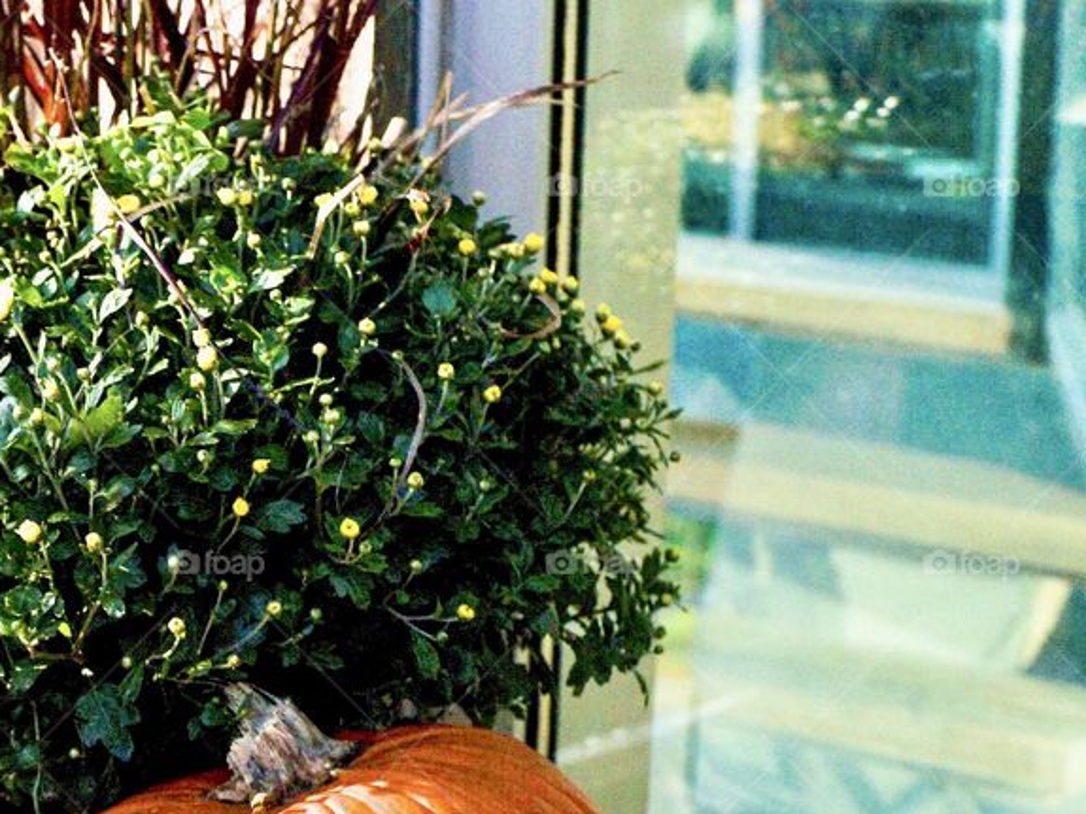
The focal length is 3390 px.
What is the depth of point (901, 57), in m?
2.110
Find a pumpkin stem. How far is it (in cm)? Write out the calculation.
Pixel: (276, 752)
Edge pixels: (240, 733), (333, 779)
Size in pixels = sqrt((333 - 240)**2 + (779 - 733)**2) = 104 px
Physical size ~ 4.6 cm
Distance = focal length * physical size / size in pixels = 3390 * 4.6 / 104 = 149.9 cm
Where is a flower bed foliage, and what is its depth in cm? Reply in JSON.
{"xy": [59, 465], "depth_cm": 150.5}
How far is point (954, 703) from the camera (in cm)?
223.4
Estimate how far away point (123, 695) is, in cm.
151.9
